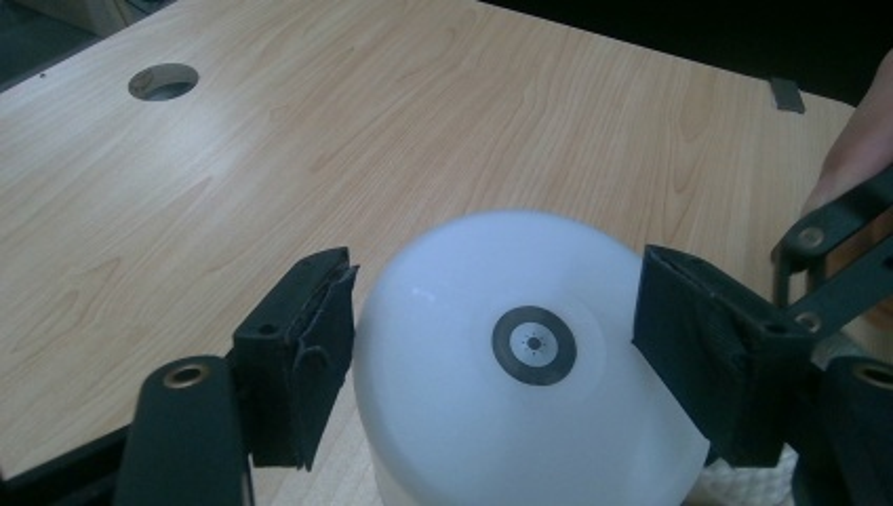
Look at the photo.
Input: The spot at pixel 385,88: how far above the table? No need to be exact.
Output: Approx. 0 inches
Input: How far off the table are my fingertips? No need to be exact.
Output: Approx. 5 inches
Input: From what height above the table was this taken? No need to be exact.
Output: Approx. 8 inches
